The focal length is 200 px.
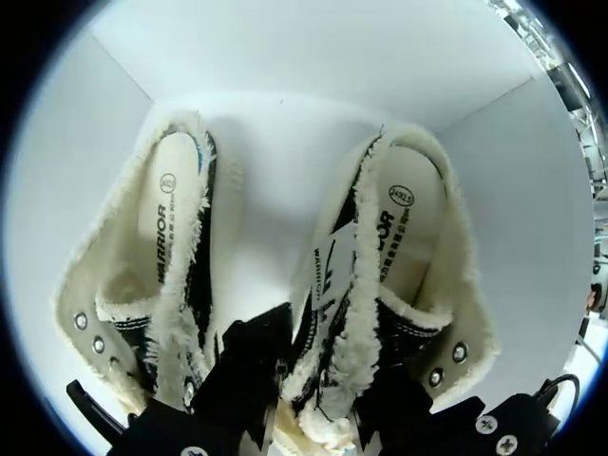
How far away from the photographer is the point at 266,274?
5.24 inches

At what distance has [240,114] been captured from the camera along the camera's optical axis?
0.421 ft

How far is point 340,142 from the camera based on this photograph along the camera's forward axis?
141mm

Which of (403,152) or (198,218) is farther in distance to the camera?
(403,152)

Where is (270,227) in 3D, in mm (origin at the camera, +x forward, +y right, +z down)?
(133, -29, -5)

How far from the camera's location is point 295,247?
136mm

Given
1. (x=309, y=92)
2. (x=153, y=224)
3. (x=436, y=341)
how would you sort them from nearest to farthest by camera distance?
1. (x=436, y=341)
2. (x=153, y=224)
3. (x=309, y=92)

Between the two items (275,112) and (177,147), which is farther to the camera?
(275,112)

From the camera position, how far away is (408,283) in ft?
0.38

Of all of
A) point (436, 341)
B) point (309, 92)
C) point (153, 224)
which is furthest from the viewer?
point (309, 92)

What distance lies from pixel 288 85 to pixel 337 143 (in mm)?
63

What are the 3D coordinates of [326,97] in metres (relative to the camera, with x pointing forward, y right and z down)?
(0.135, 0.011, -0.112)

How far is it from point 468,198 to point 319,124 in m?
0.13

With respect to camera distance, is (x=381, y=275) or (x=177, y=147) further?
(x=381, y=275)

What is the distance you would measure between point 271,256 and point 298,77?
0.13 m

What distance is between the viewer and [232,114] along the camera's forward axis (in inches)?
5.00

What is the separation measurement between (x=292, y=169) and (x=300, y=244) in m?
0.05

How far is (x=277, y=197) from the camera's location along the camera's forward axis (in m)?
0.13

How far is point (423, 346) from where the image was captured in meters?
0.07

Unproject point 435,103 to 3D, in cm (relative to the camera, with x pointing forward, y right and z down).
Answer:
(11.1, 9.7, -10.5)

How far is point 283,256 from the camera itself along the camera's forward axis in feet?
0.44

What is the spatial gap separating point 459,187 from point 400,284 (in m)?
0.08

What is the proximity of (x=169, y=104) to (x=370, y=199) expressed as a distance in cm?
18.8
